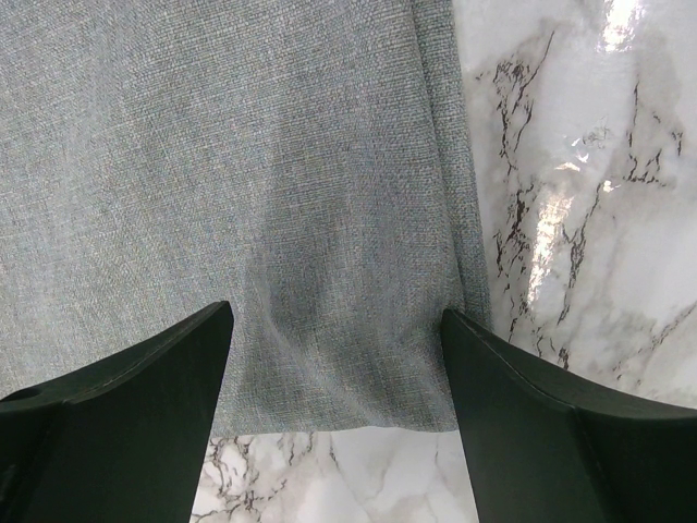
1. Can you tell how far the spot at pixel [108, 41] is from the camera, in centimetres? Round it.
15
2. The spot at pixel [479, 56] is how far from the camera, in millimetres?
125
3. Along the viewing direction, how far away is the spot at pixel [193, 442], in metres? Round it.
0.12
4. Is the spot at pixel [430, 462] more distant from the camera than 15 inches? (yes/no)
No
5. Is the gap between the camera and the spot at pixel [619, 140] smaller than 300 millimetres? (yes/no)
Yes
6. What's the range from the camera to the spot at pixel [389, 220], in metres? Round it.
0.14
